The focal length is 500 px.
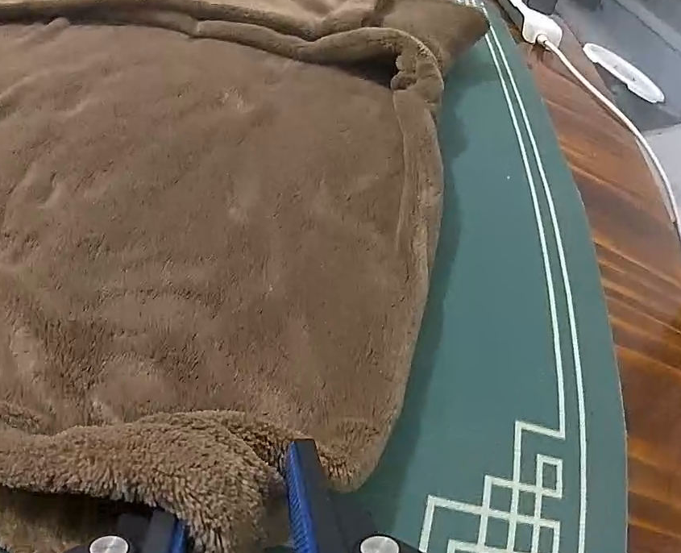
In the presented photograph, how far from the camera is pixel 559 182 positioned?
32.5 centimetres

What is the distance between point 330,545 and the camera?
7.5cm

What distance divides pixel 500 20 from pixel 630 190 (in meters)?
0.354

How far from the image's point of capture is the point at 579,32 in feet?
5.145

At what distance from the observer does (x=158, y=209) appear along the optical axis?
0.689 feet

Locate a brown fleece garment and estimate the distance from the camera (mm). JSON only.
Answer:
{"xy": [93, 209], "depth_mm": 203}

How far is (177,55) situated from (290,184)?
6.24 inches

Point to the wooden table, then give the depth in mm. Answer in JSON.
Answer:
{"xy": [657, 371], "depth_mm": 236}

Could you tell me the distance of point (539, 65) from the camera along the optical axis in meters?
0.501

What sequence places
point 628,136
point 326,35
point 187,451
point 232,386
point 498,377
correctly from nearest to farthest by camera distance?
point 187,451, point 232,386, point 498,377, point 326,35, point 628,136

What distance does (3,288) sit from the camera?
0.165 meters

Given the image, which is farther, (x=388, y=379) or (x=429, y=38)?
(x=429, y=38)

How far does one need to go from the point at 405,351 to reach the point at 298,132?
0.474 ft

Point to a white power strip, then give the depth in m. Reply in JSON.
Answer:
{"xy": [520, 4], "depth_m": 0.593}

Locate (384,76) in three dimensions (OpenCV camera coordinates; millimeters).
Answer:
(36, -142, 335)

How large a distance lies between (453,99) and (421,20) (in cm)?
7.6

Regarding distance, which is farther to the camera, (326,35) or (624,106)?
(624,106)

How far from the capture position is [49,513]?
113 mm

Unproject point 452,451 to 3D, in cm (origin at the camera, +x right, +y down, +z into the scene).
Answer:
(4.4, 6.4, 17.7)

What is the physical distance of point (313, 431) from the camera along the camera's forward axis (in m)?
0.158
